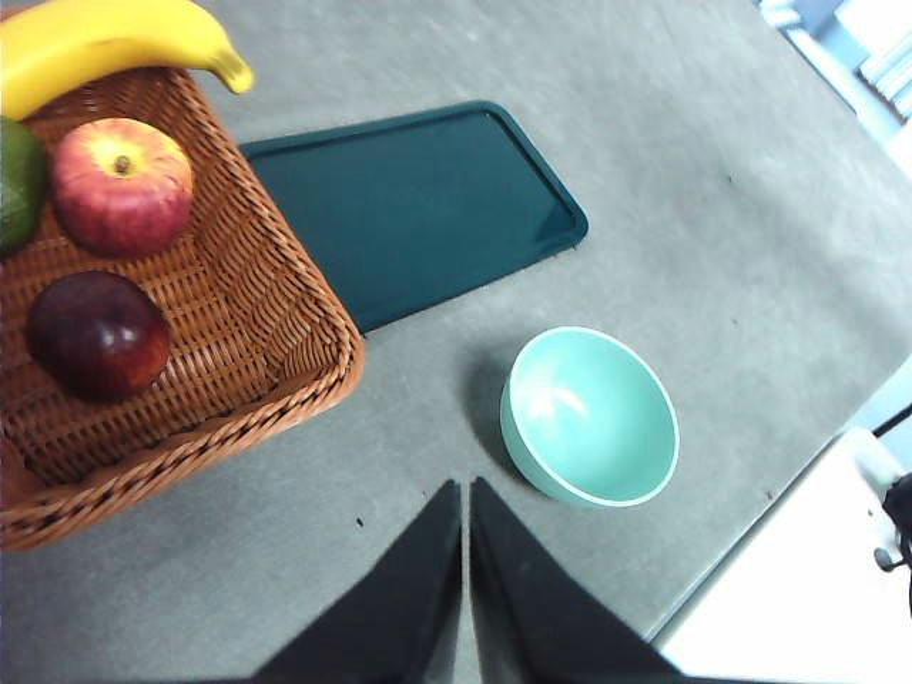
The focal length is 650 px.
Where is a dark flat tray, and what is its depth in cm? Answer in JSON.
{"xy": [413, 200], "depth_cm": 50.6}
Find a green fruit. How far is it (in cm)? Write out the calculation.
Location: (16, 178)
Edges: (23, 126), (23, 242)
Size in the image = 242 - 126 = 116 px
Actual size ≈ 6.2 cm
Depth = focal length · actual size / size in the image = 650 · 6.2 / 116 = 34.7 cm
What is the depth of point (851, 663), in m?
0.453
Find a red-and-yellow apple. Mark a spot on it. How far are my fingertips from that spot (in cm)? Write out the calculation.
Where the fingertips would meet: at (472, 498), depth ≈ 12.3 cm
Red-and-yellow apple: at (123, 181), depth ≈ 33.1 cm
Forward = object depth - fingertip depth = 33.1 - 12.3 = 20.8 cm
Right of the fingertips ≈ -17.6 cm
Down from the fingertips ≈ -11.2 cm
Straight-line distance = √(forward² + right² + down²) = √(20.8² + (-17.6)² + (-11.2)²) = 29.5 cm
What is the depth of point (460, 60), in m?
0.623
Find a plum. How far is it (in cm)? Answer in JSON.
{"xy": [99, 334], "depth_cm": 29.6}
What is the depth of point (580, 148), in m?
0.629
